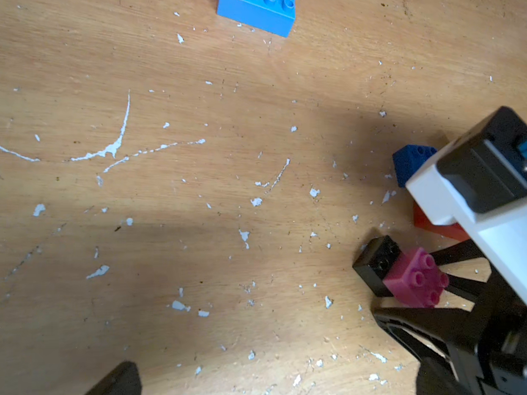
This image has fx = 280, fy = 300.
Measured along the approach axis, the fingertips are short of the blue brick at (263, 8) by 21.4 centimeters.
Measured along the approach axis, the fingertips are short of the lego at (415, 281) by 9.4 centimeters.
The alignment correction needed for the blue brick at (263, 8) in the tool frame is 0.6 centimeters to the left and 12.2 centimeters up.
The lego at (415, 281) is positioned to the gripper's right.
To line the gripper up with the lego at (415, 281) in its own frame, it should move 10.1 centimeters to the right and 4.1 centimeters down.
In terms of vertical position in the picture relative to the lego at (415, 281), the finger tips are further down.
